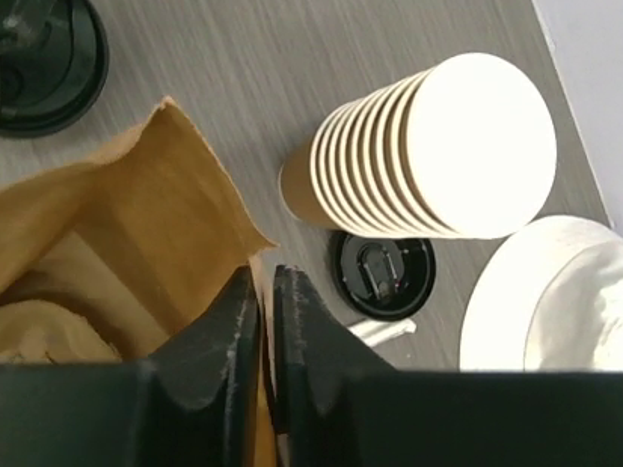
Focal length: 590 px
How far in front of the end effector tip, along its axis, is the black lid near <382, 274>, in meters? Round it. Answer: 0.18
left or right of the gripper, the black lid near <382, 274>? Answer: right
